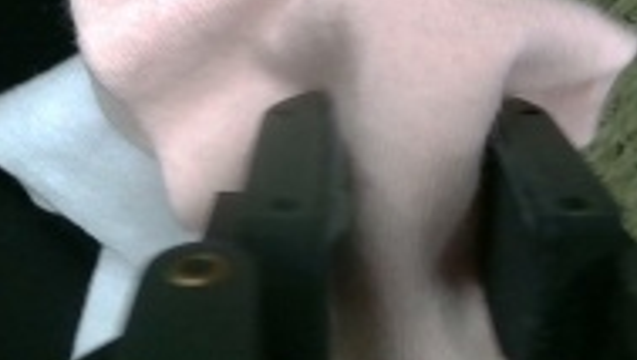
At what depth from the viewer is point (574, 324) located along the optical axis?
0.257 ft

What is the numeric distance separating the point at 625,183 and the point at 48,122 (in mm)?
148

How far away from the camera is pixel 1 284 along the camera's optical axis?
0.16 m

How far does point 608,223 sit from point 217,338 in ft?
0.14

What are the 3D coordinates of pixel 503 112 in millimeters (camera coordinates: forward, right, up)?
(101, 26, 10)

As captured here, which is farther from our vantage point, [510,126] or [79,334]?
[79,334]

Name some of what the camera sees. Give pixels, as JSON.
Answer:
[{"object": "pink sock", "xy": [358, 21]}]

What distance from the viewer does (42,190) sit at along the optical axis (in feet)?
0.46

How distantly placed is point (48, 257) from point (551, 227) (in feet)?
0.39

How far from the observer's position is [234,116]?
4.46 inches

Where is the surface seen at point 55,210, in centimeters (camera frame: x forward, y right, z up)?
(14.7, -5.2, -0.6)

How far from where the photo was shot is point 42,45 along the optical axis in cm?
16.7

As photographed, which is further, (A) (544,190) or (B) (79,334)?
(B) (79,334)

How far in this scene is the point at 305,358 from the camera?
0.08m

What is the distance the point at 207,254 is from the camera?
74 millimetres

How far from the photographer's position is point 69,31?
0.550 feet

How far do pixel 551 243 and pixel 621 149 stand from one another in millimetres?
137
